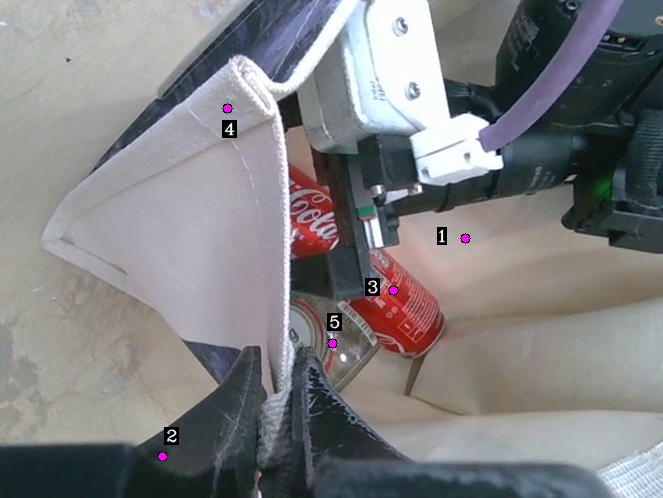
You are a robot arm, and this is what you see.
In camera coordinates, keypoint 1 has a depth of 40.9 cm.
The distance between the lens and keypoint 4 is 11.4 cm.
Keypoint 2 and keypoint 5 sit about 29.7 cm from each other.
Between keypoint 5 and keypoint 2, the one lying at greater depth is keypoint 5.
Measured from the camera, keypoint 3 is 40.5 cm away.
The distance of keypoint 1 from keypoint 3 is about 7.3 cm.
